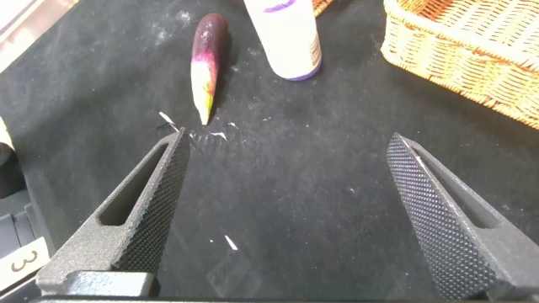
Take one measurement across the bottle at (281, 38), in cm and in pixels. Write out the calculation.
Physical size ~ 6.1 cm
Endpoints: (261, 42), (316, 32)
Apparent size = sqrt((316 - 261)**2 + (42 - 32)**2) = 56 px
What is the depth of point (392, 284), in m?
0.228
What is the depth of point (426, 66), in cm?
27.8
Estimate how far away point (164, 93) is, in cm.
41.3
